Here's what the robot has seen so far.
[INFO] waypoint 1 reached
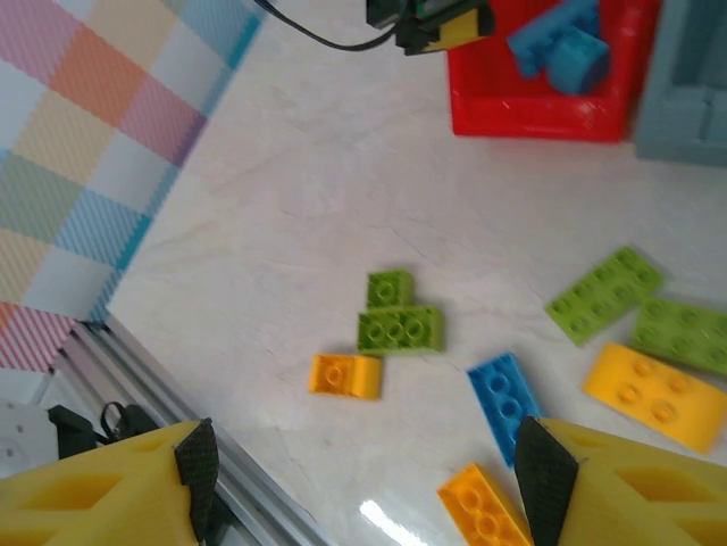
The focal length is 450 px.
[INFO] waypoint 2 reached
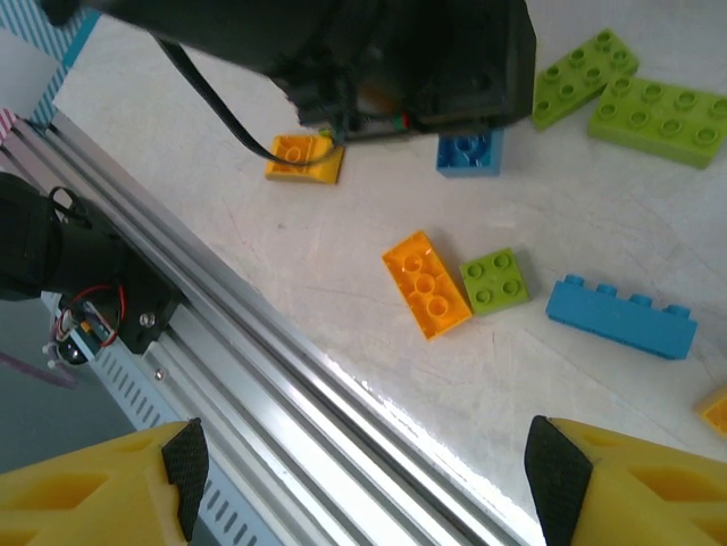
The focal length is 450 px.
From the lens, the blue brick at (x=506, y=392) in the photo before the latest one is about 0.27 m away.
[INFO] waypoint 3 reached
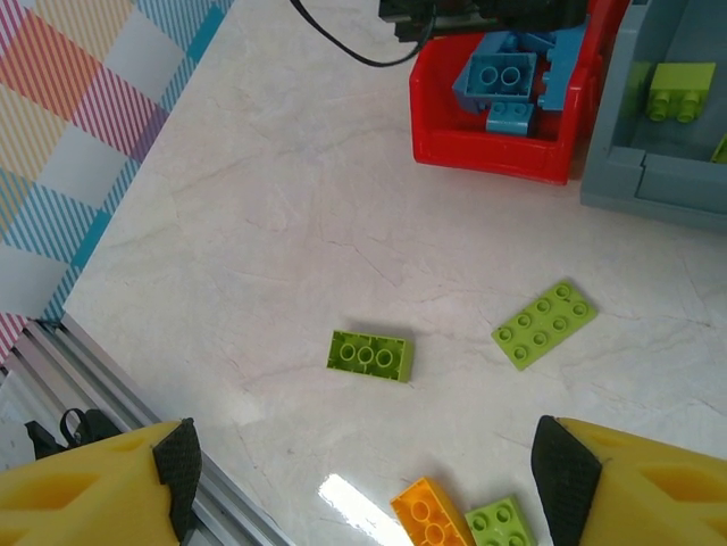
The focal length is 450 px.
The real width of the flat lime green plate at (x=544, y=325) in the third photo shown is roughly 0.03 m.
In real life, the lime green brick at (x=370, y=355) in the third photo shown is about 0.07 m long.
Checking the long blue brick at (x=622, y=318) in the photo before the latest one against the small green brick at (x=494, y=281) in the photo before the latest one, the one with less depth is the long blue brick.
